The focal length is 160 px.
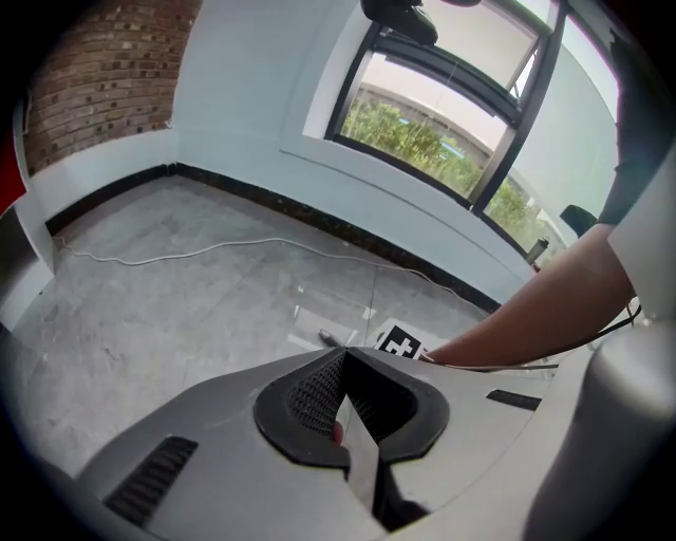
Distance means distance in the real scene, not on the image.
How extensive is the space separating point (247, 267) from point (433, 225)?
72.4 cm

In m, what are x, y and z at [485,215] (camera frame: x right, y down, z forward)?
(0.850, -0.324, 0.731)

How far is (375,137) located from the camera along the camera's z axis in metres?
0.741

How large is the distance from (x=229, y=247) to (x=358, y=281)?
18.83 inches

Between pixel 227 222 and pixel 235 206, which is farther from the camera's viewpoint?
pixel 235 206

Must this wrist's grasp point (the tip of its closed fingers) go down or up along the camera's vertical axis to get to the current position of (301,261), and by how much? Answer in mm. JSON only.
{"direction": "up", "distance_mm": 82}

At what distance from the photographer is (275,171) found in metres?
0.639

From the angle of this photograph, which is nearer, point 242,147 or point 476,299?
point 242,147

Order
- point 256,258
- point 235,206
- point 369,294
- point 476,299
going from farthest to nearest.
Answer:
point 476,299 > point 235,206 > point 369,294 > point 256,258

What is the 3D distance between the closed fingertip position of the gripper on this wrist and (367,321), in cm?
38.4

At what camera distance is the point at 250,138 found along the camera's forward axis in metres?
0.562

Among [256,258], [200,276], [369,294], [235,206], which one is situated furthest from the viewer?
[235,206]

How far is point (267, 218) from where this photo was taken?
0.690 metres

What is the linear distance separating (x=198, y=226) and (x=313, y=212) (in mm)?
497

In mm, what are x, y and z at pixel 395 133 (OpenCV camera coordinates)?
(295, -752, 700)

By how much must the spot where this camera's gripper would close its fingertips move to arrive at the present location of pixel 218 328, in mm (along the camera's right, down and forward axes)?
(-293, 82, 192)

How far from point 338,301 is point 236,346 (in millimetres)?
304

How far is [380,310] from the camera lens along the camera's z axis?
1.726ft

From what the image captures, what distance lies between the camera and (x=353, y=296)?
52.7cm

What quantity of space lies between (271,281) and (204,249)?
0.270 meters

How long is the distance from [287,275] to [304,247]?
6.59 inches

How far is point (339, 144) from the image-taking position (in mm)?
740

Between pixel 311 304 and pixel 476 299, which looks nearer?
pixel 311 304

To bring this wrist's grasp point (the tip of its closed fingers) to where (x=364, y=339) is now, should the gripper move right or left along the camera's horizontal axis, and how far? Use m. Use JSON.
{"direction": "right", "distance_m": 0.056}

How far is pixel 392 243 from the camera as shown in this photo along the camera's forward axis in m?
0.712

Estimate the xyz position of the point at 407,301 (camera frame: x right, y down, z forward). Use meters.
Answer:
(0.260, 0.129, 0.605)

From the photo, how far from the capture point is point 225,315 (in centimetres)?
33.0
